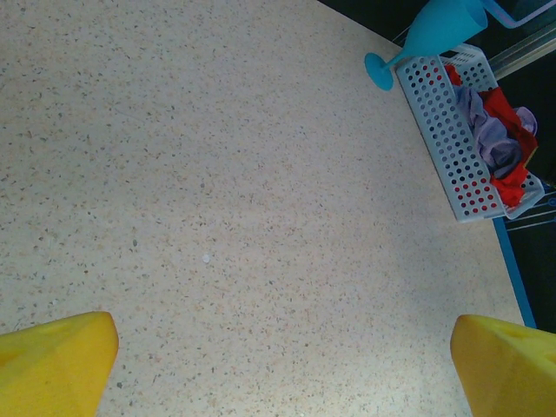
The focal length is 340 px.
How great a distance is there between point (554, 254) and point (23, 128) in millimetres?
873

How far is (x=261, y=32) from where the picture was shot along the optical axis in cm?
44.6

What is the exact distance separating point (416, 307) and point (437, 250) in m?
0.121

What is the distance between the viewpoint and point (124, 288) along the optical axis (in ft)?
0.860

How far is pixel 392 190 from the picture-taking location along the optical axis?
51.6 cm

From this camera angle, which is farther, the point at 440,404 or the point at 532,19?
the point at 532,19

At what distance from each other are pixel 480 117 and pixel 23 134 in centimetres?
58.2

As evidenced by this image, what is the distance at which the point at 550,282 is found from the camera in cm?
67.7

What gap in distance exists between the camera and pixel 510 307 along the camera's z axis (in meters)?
0.632

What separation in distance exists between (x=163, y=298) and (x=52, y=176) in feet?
0.417

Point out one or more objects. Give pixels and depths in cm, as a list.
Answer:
- basket (434, 130): 60.5 cm

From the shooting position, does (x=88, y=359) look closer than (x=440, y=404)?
Yes

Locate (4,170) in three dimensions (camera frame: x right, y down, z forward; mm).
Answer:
(-195, -27, 239)

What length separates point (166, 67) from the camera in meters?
0.344

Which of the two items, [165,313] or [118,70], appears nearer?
[165,313]

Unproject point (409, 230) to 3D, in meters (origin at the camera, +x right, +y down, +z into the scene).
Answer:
(0.199, 0.034, 0.511)

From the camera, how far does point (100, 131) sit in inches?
11.28

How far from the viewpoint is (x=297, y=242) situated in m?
0.377
